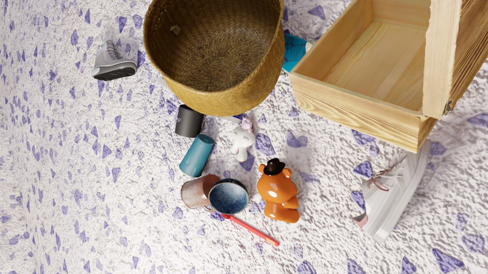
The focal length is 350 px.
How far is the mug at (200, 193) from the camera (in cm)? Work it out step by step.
Edge pixels: (185, 204), (219, 177)
Real span across the line of sight: about 13.3 cm
Apparent span = sqrt((219 - 185)^2 + (204 - 177)^2) = 43 px
Depth = focal length * real span / apparent span = 350 * 13.3 / 43 = 108.3 cm
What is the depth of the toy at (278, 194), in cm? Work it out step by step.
Edge pixels: (271, 158), (291, 223)
Real span across the line of sight: about 17.0 cm
Apparent span = sqrt((291 - 271)^2 + (223 - 158)^2) = 68 px
Depth = focal length * real span / apparent span = 350 * 17.0 / 68 = 87.5 cm
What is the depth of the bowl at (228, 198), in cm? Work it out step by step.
Edge pixels: (208, 196), (248, 196)
Real span across the line of sight: about 11.6 cm
Apparent span = 248 - 208 = 40 px
Depth = focal length * real span / apparent span = 350 * 11.6 / 40 = 101.5 cm
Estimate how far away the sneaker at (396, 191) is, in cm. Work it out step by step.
Edge pixels: (430, 139), (373, 239)
Real span across the line of sight: about 23.0 cm
Apparent span = sqrt((430 - 373)^2 + (239 - 139)^2) = 115 px
Depth = focal length * real span / apparent span = 350 * 23.0 / 115 = 70.0 cm
